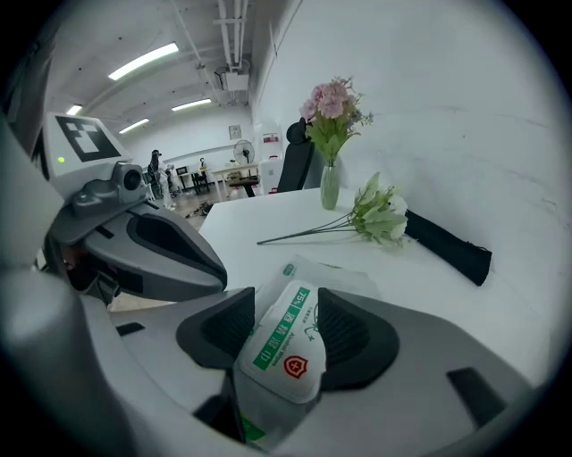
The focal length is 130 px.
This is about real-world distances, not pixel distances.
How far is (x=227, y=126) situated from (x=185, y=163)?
2.136 metres

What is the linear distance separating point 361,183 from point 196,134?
228.70 inches

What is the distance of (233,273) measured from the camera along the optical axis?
20.8 cm

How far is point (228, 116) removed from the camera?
150.32 inches

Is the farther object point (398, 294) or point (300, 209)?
point (300, 209)

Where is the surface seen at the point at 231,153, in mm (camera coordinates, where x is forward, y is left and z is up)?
(4535, 2117, 2702)

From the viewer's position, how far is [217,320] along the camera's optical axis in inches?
2.09

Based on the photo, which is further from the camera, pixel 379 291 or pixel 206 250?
pixel 379 291

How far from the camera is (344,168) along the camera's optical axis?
0.593 m

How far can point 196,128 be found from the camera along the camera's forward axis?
3.704m

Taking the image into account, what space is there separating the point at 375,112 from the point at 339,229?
0.442 m

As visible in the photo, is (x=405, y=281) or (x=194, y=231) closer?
(x=194, y=231)

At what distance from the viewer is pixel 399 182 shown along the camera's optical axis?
1.135 ft

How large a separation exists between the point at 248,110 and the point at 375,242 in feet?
18.870

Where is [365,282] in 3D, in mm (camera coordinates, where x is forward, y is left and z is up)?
(174, -116, -84)

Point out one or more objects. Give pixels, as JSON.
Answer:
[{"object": "lid", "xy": [288, 333]}]

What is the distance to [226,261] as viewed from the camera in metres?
0.232

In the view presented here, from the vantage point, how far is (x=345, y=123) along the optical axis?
0.910ft
